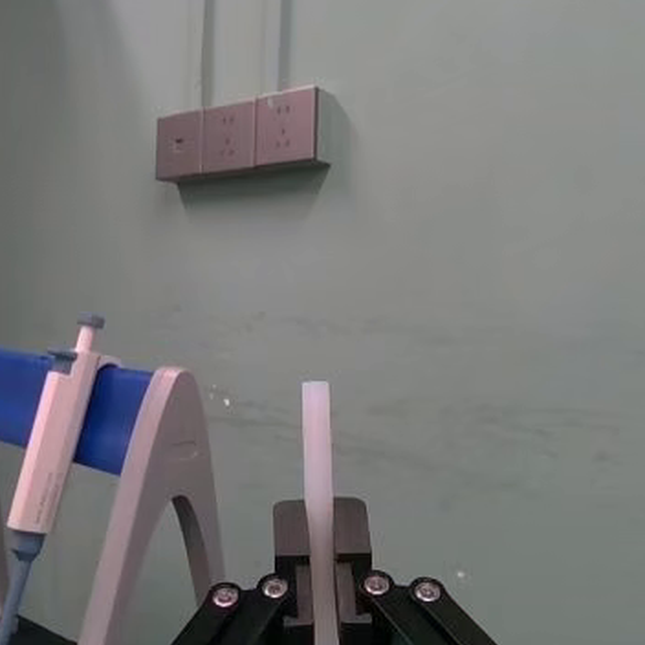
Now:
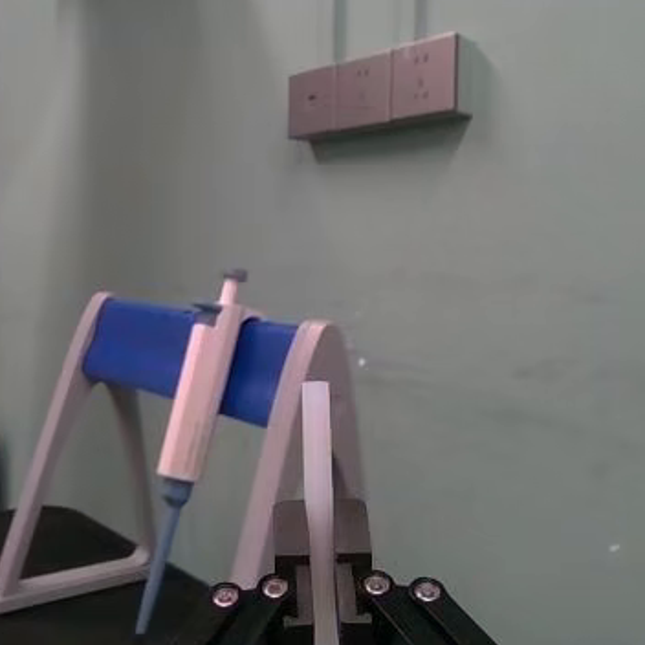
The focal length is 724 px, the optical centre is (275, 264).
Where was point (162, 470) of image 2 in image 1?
[12, 522]
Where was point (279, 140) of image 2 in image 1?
[146, 181]
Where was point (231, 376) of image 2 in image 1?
[86, 424]
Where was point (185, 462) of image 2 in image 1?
[37, 514]
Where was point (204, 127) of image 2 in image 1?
[71, 165]
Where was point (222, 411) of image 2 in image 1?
[76, 460]
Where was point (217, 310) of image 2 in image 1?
[72, 358]
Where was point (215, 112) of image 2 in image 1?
[83, 151]
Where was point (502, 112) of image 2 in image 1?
[358, 163]
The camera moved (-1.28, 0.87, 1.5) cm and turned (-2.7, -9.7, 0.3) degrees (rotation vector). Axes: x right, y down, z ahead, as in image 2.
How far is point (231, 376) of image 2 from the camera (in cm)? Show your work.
Match in image 1: (86, 424)
Lens distortion: small
With the camera's turn undone = (86, 424) rotated by (2.7, 9.7, -0.3) degrees = (214, 385)
Parallax in x = 214 - 231 = -17 px
Pixels from centre = 214 - 275 = -61 px
Depth = (focal length * move right - pixels from centre * move ahead) / parallax = (724 * (-1.28) - (-61) * 1.5) / (-17) = (-926.72 - (-91.5)) / (-17) = -835.22 / (-17) = 49.1 cm
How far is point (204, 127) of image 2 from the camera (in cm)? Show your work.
Match in image 1: (71, 165)
Lens distortion: small
With the camera's turn undone = (71, 165) rotated by (2.7, 9.7, -0.3) degrees = (197, 134)
Parallax in x = 197 - 204 = -7 px, too small to triangulate
Depth by eye ~ 116.5 cm
